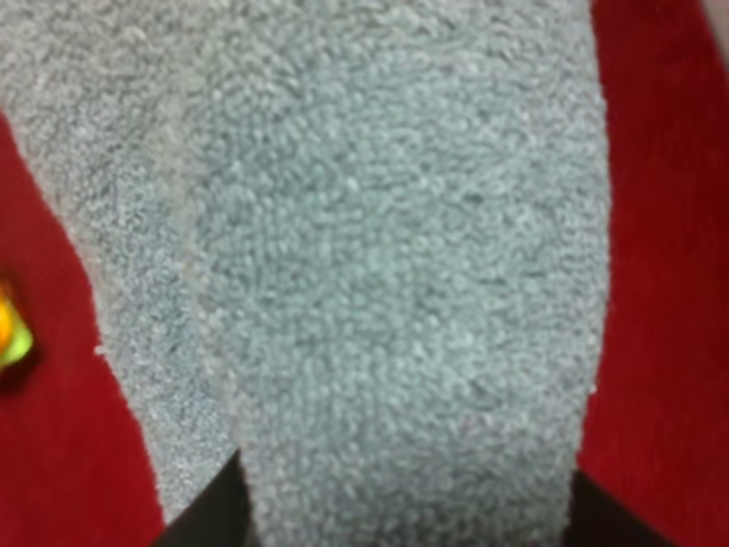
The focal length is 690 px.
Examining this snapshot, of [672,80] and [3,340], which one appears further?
[672,80]

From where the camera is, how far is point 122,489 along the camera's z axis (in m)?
0.247

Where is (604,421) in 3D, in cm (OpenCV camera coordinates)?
(9.0, 5.6, 26.6)

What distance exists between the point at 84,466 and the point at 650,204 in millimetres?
226

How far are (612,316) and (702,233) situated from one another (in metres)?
0.047

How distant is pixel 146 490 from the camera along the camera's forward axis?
0.248 metres

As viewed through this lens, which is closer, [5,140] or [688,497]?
[5,140]

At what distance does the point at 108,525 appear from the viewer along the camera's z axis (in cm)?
24.8

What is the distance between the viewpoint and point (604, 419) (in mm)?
266

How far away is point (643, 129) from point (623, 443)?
11.9 cm

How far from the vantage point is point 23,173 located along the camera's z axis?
0.235 meters

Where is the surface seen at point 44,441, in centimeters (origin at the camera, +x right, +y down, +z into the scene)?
(-11.2, 5.8, 24.4)

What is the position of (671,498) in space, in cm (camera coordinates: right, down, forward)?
(11.8, 8.7, 27.1)

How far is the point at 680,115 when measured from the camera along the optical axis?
262 mm

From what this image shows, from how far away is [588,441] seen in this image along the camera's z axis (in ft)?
0.872

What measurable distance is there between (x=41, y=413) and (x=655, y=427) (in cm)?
22.5

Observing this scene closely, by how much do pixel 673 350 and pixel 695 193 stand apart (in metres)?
0.060

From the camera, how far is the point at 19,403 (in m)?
0.242

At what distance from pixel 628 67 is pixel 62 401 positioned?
235 mm

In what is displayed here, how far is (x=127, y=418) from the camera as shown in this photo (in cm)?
24.6
